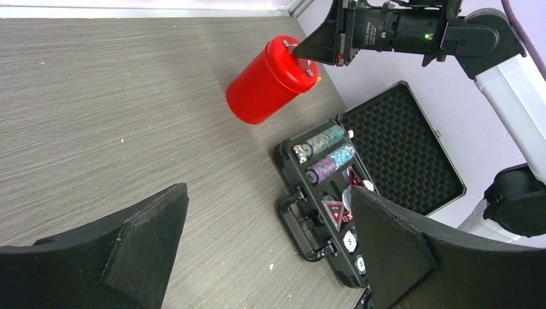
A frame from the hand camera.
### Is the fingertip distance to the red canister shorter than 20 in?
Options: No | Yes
Yes

